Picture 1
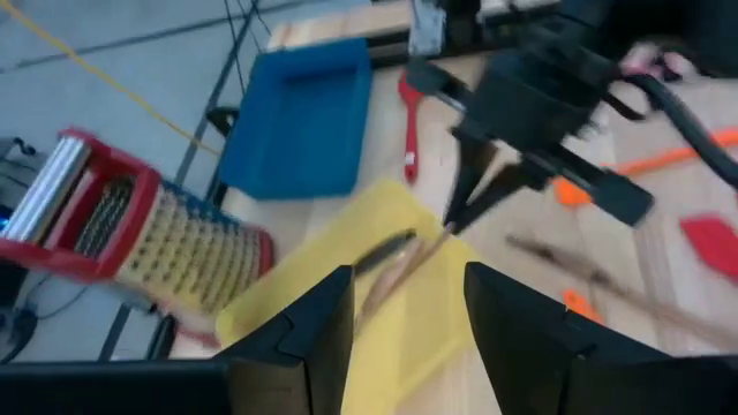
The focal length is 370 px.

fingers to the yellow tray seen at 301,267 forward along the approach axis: 29.0 centimeters
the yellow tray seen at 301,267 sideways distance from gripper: Left: 9.3 centimeters
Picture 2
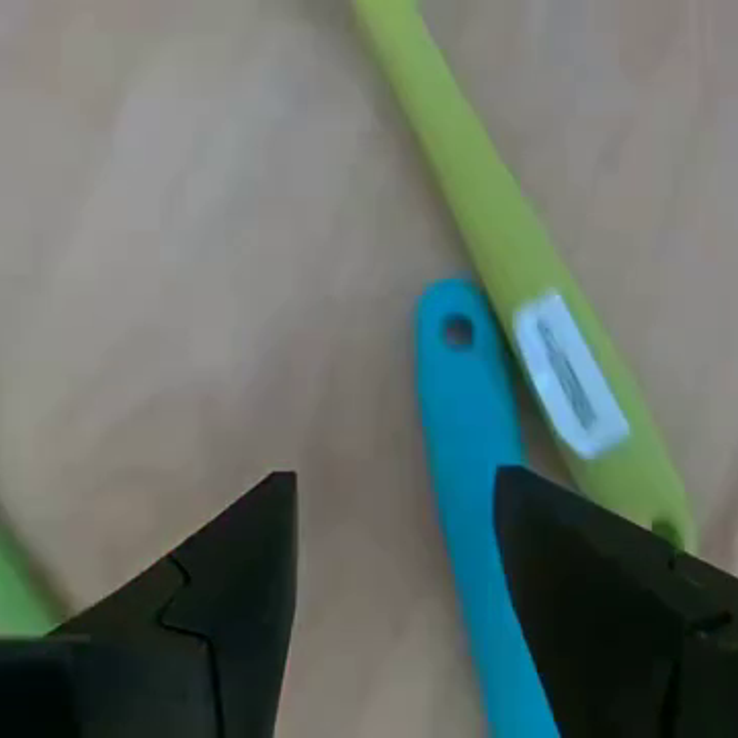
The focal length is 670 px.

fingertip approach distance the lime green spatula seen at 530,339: 1.6 centimeters
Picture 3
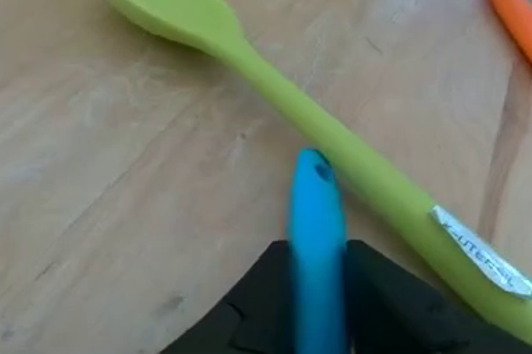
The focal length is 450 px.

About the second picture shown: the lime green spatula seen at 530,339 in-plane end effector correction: Right: 2.5 centimeters, up: 2.1 centimeters
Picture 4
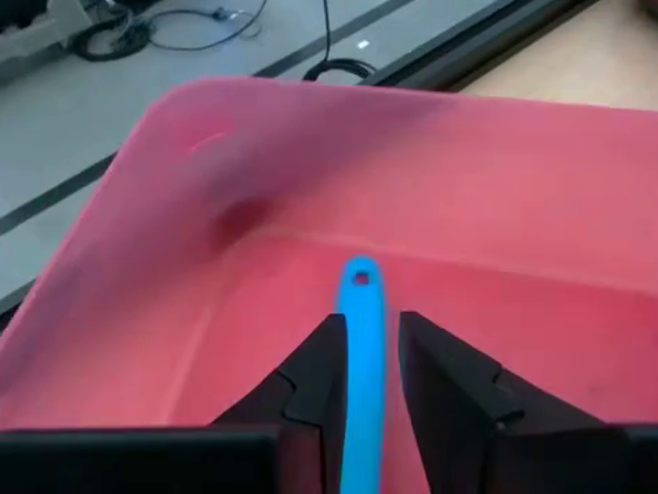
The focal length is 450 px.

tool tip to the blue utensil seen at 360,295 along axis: 4.0 centimeters
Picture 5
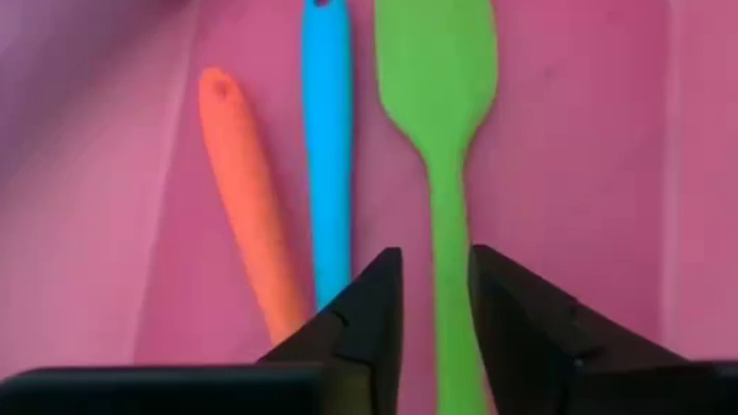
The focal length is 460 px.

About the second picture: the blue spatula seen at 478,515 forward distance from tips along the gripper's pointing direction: 1.1 centimeters
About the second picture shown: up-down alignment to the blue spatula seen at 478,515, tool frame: Down: 1.1 centimeters
